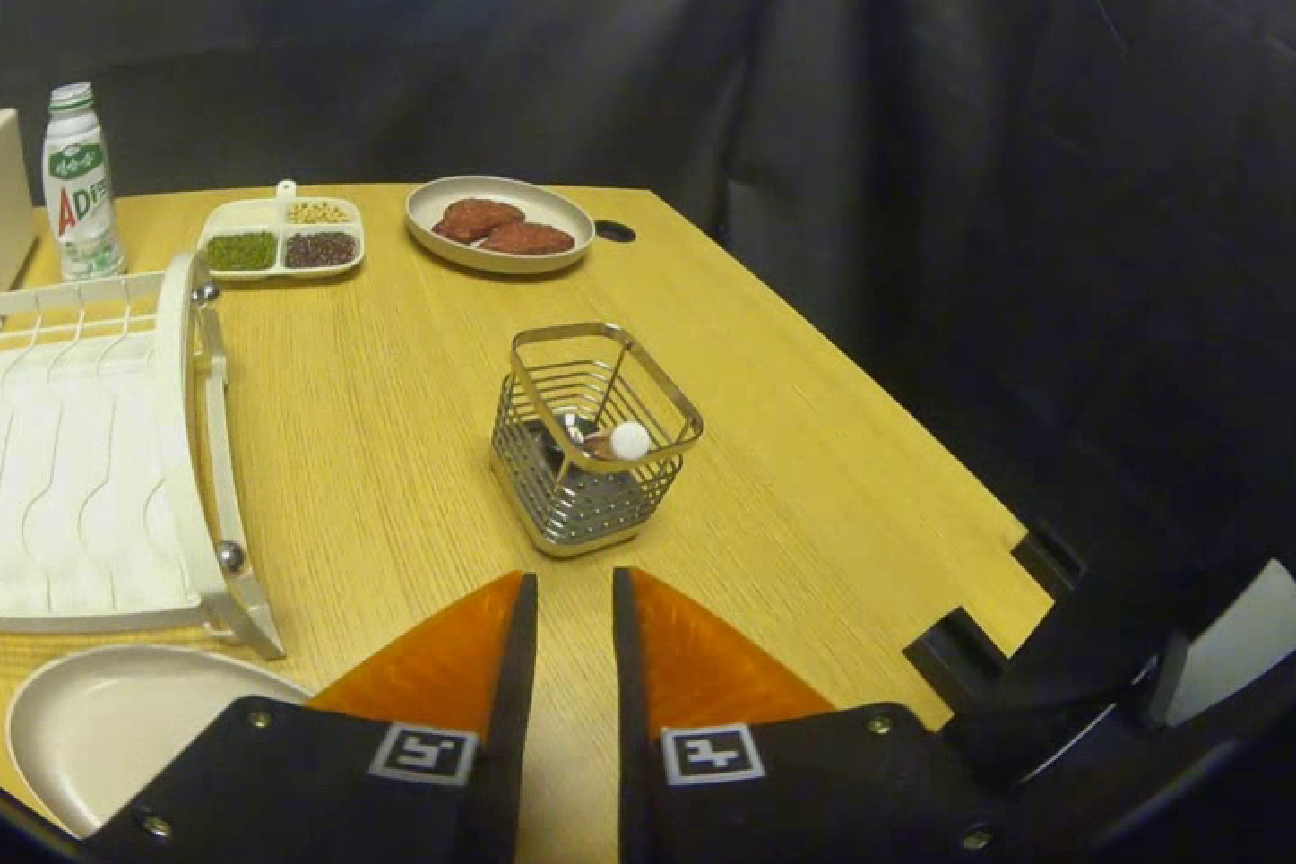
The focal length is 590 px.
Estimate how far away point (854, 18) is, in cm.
78.8
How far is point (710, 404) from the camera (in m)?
0.407
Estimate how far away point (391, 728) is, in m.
0.067
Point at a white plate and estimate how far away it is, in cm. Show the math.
Position in the image: (547, 207)
Opposite edges: (405, 211), (591, 238)
Apparent size = √((591 - 405)² + (238 - 211)²) = 188 px
Real size ≈ 18.4 cm
Distance from the camera = focal length · real size / apparent size = 590 · 18.4 / 188 = 57.7 cm
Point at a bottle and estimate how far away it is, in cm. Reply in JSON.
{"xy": [94, 257], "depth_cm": 31.2}
